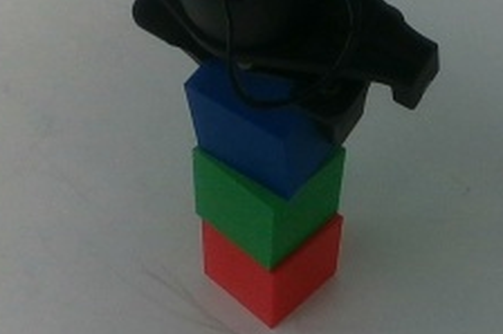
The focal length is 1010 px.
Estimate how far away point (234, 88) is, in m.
0.379
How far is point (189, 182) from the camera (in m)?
0.569
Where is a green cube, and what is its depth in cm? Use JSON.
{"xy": [268, 223], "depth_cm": 45.1}
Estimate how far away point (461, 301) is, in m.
0.542
